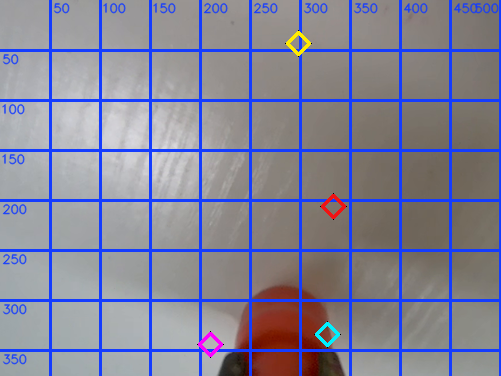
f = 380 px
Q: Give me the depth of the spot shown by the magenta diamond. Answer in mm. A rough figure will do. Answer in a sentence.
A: The camera is 114 millimeters from the spot shown by the magenta diamond.
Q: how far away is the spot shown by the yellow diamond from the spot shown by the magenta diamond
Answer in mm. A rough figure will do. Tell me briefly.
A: Around 81 millimeters.
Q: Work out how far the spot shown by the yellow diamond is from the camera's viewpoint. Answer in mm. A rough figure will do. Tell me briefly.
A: 81 millimeters.
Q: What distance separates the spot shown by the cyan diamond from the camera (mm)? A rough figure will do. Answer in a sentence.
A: It's 95 millimeters away.
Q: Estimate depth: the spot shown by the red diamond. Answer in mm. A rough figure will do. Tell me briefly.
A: Looks like 95 millimeters.
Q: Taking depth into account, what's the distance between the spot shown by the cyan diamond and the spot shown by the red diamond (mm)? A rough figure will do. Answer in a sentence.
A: My estimate is 29 millimeters.
